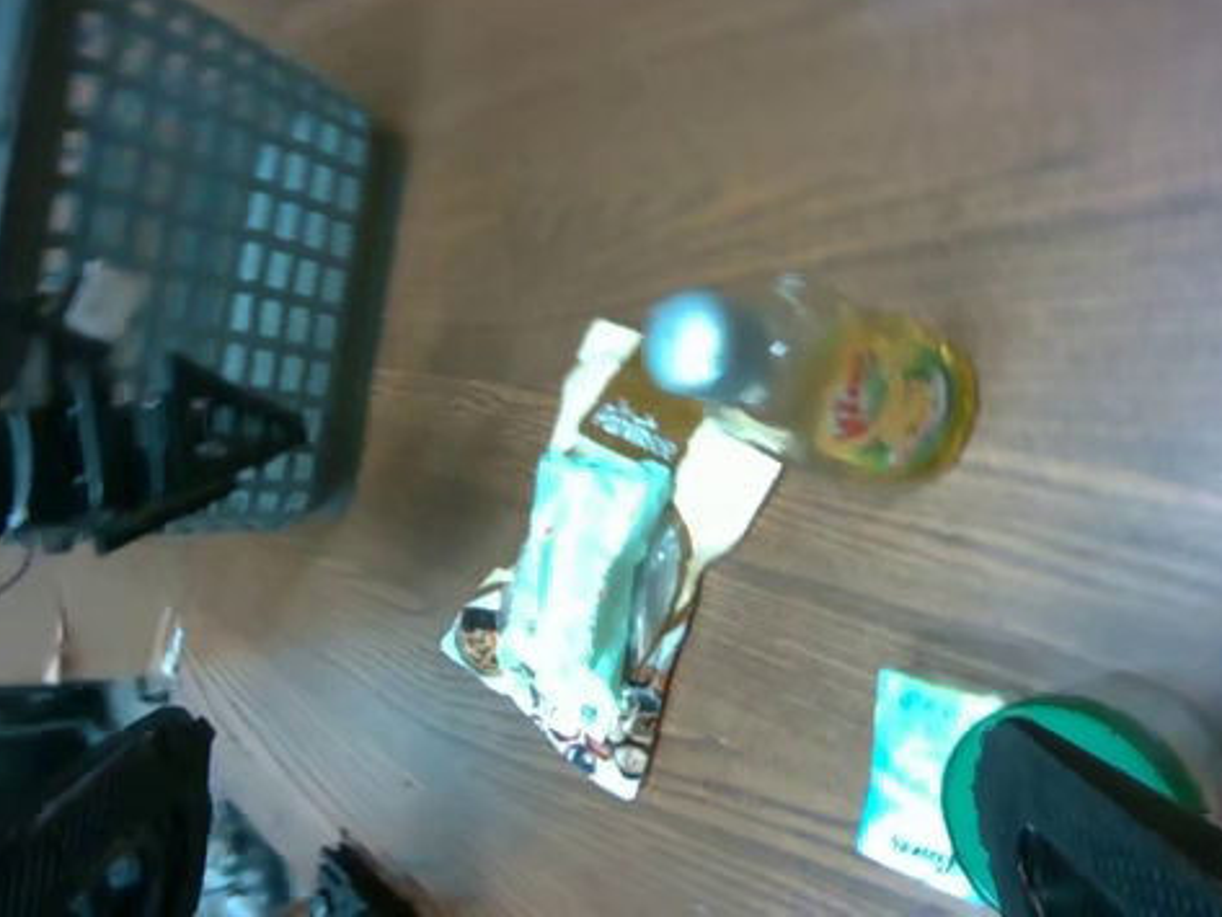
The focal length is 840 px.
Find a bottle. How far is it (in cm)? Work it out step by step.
Pixel: (830, 378)
Edge pixels: (780, 453), (836, 298)
Span in the image = √((836 − 780)² + (453 − 298)²) = 165 px
Physical span ≈ 5.4 cm
Depth = focal length × physical span ÷ span in the image = 840 × 5.4 ÷ 165 = 27.5 cm
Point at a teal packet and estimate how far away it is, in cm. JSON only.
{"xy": [926, 714], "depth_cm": 31.2}
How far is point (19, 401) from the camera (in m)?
0.375
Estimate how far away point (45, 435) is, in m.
0.365
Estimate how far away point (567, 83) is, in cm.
55.4
